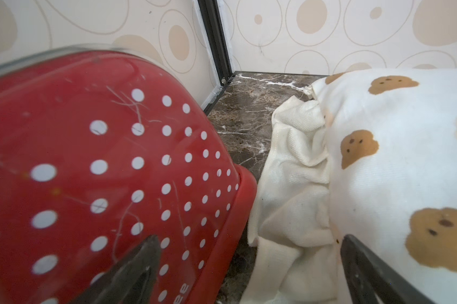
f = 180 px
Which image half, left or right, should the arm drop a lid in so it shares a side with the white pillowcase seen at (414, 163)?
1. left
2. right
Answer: 2
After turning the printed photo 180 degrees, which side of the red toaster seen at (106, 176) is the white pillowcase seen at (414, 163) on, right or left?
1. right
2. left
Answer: 2
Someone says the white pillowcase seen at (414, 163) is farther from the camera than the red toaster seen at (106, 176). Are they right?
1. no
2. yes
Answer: 2
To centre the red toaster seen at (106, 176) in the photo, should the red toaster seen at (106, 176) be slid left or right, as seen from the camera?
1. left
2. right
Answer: 2
